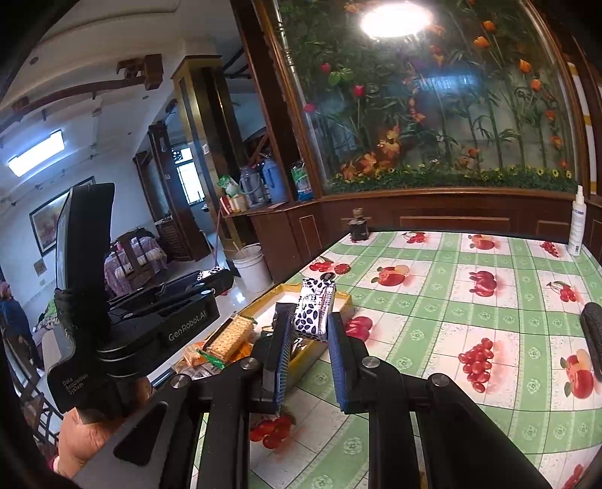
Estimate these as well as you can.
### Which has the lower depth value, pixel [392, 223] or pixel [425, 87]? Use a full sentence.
Depth-wise, of pixel [392, 223] and pixel [425, 87], the nearer is pixel [425, 87].

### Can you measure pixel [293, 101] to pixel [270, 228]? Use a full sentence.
Taking depth into account, pixel [293, 101] and pixel [270, 228] are 0.96 m apart.

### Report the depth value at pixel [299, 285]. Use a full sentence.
Pixel [299, 285] lies at roughly 0.47 m from the camera.

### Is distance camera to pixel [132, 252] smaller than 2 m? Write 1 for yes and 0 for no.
0

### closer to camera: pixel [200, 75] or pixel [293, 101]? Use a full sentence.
In this photo, of pixel [200, 75] and pixel [293, 101], the one closer to the camera is pixel [293, 101].

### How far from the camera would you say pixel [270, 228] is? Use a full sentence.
Seen from the camera, pixel [270, 228] lies at a depth of 1.75 m.

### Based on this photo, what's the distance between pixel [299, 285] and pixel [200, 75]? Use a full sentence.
The distance separating pixel [299, 285] and pixel [200, 75] is roughly 2.48 m.

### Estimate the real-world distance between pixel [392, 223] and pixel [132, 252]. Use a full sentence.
distance from pixel [392, 223] to pixel [132, 252] is roughly 2.96 m

